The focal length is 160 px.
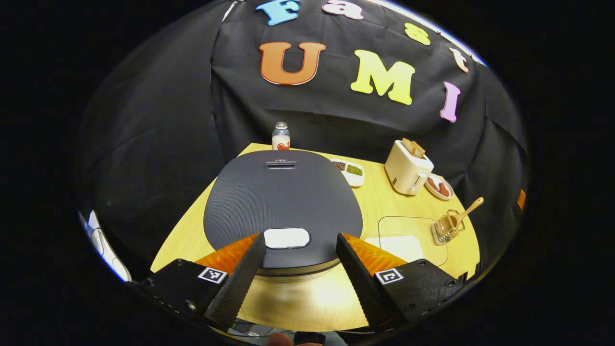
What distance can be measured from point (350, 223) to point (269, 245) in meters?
0.100

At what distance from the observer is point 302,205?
0.193m

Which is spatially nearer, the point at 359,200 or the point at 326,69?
the point at 359,200

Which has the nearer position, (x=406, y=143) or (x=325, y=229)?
(x=325, y=229)

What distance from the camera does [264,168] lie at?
0.818 feet

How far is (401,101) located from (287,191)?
78.7cm

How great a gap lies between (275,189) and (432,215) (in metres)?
0.564

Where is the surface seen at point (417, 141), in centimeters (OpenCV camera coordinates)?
(62.5, -21.6, 68.3)

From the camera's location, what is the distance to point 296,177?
0.783 feet

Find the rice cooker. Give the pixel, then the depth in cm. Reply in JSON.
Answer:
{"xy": [284, 202], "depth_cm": 19.6}

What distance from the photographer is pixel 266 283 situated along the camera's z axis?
22.7 centimetres

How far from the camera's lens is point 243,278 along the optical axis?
0.078 meters

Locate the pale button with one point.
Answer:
[287, 238]

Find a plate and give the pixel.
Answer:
(439, 187)

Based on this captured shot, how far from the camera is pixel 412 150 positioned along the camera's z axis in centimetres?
45.3

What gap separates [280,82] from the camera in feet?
1.969

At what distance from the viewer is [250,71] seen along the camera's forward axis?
551mm

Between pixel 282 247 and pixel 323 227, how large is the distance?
2.15 inches

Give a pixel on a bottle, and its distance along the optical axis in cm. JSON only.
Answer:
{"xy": [281, 136], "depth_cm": 47.7}

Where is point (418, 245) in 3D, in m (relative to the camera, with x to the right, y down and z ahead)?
(0.322, 0.230, 0.307)

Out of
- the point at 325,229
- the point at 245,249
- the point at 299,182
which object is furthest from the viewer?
the point at 299,182

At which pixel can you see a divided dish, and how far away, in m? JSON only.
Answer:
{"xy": [350, 171], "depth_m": 0.591}

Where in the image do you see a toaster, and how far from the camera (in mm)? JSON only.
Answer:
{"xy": [407, 167], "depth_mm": 443}
